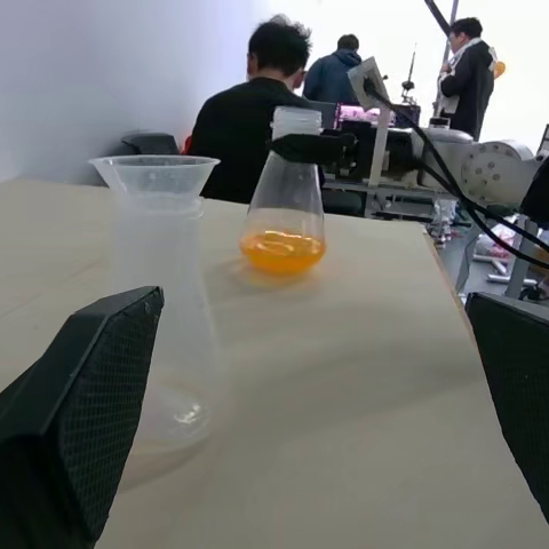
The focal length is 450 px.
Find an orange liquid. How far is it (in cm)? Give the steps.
Position in the image: (275, 252)
Endpoints: (241, 247), (319, 259)
Apparent size = √((319 - 241)² + (259 - 247)²) = 79 px
Actual size ≈ 8.0 cm
Distance = focal length × actual size / apparent size = 450 × 8.0 / 79 = 45.6 cm
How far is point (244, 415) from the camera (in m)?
0.269
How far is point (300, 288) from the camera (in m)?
0.482
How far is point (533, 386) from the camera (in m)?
0.076
